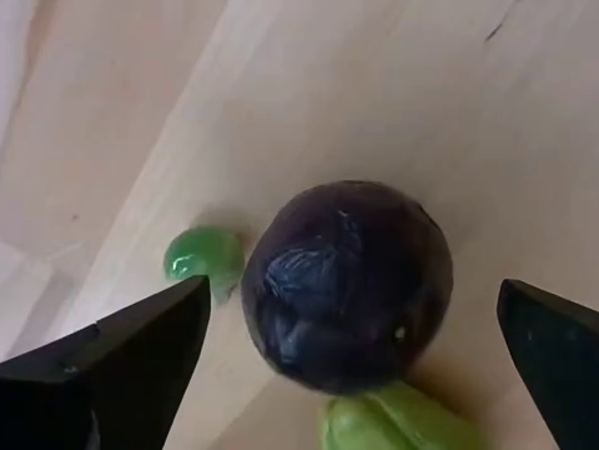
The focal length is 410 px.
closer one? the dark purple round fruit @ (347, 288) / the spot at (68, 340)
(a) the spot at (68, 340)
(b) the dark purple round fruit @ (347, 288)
a
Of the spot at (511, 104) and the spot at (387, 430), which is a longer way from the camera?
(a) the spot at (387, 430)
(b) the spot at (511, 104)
a
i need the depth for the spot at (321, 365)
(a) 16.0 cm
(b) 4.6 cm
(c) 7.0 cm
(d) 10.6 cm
d
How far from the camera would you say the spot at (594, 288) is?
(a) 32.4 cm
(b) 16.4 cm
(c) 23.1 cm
b
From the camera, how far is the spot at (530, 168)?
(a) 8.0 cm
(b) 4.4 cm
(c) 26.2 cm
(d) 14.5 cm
d
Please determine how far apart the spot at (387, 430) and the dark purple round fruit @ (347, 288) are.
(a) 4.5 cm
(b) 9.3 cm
b
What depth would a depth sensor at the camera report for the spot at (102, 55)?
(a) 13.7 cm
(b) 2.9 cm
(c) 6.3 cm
a
